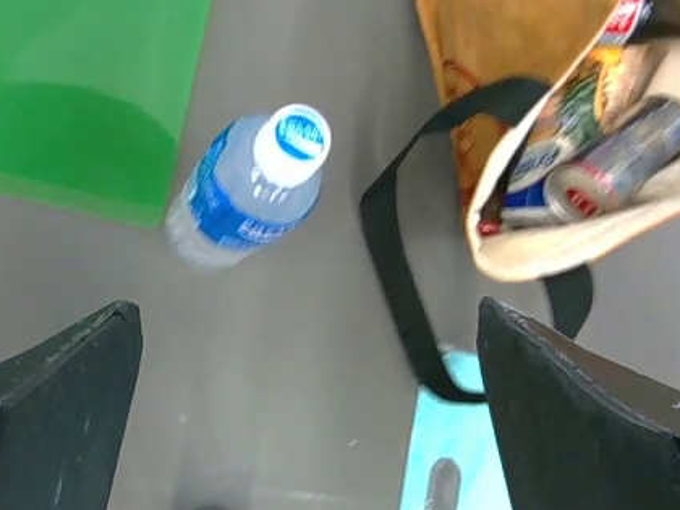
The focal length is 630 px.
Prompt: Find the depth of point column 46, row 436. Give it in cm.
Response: Approximately 9.6cm

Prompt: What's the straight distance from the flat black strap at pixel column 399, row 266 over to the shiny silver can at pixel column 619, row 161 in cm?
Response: Approximately 18.2cm

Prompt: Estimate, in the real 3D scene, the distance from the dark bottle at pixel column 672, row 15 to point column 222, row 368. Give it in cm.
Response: Approximately 44.4cm

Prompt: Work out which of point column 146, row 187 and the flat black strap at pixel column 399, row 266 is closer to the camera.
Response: Point column 146, row 187

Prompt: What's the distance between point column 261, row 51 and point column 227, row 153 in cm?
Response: Approximately 22.9cm

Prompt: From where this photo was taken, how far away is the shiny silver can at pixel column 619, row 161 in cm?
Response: Approximately 47.1cm

